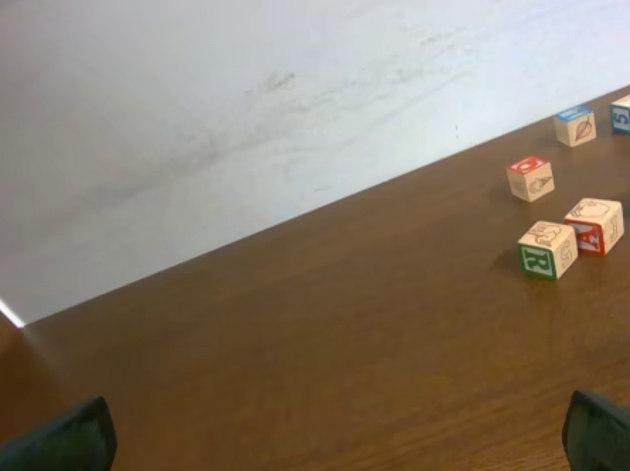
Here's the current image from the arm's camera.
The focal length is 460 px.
Should you shift left or right to be lined up with the pale wooden cube at pixel (593, 218)?
(A) left (B) right
Answer: (B)
How much more forward travel do the fingers need to be level with the pale wooden cube at pixel (593, 218)?
(A) 20.4 in (B) 42.7 in (C) 89.6 in (D) 9.7 in
Answer: (D)
